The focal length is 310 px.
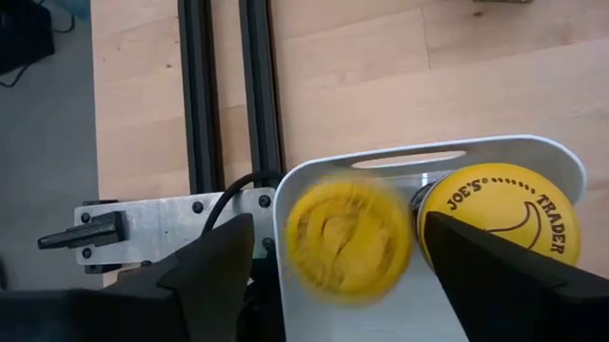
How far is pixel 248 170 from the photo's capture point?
244mm

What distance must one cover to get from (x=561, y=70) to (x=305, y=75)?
6.69 inches

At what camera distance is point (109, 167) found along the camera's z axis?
0.280 m

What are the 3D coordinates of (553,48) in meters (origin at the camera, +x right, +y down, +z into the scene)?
(0.159, -0.081, 0.196)

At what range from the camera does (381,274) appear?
0.112 meters

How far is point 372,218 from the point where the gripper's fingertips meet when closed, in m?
0.016

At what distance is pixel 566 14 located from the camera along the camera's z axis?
7.68 inches

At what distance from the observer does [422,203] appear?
113 millimetres

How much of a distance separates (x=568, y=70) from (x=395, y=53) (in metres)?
0.108

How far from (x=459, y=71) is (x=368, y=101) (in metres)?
0.064

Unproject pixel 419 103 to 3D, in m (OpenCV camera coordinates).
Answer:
(0.079, -0.050, 0.217)

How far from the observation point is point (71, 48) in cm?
141.5

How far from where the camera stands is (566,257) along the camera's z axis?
95mm

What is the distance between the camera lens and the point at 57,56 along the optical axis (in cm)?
143.7

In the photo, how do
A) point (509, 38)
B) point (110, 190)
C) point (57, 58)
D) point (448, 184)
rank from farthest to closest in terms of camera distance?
point (57, 58), point (110, 190), point (509, 38), point (448, 184)

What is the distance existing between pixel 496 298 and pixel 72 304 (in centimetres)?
8.1

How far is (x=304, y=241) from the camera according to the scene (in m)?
0.122

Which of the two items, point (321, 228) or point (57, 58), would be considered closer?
point (321, 228)

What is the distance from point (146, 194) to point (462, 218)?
0.823 ft

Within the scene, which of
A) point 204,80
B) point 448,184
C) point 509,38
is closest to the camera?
point 448,184

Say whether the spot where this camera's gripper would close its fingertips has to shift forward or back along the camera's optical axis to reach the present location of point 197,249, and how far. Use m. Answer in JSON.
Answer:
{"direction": "back", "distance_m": 0.035}

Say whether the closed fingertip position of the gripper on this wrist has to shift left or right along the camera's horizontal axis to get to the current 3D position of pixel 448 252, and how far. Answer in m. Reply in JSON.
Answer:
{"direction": "right", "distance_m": 0.031}

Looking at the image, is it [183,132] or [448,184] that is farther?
[183,132]

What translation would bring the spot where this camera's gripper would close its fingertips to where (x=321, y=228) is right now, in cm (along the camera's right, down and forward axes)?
(-0.5, 0.2, 1.1)

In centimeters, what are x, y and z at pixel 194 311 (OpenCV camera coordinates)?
(-2.5, 3.0, 6.8)

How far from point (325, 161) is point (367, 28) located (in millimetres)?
132
